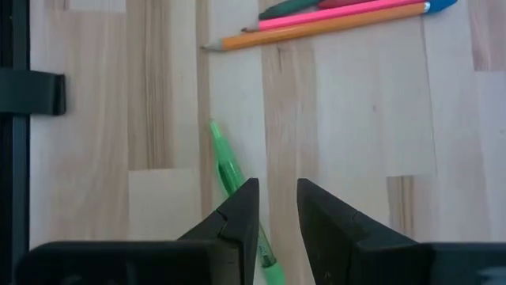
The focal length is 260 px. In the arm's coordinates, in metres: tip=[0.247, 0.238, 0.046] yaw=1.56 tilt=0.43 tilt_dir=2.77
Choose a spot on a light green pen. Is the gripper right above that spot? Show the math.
Light green pen: pixel (225, 162)
Where the gripper would land: (255, 176)
Offset right in the image ≈ -0.019 m
Offset up in the image ≈ 0.010 m
Image right, in the arm's axes = (cos(yaw), sin(yaw)) = (cos(1.56), sin(1.56)) = (0.011, 1.000)
Image up, in the arm's axes = (-sin(yaw), cos(yaw)) = (-1.000, 0.011)
Move = offset right × image right + offset up × image up = -0.019 × (0.011, 1.000) + 0.010 × (-1.000, 0.011) = (-0.010, -0.019) m
Target = tip + move = (0.247, 0.238) + (-0.010, -0.019) = (0.237, 0.219) m
Distance to move = √((-0.010)² + (-0.019)²) = 0.021 m
Lined up (within 0.02 m)? 0.021 ≥ 0.02, so no
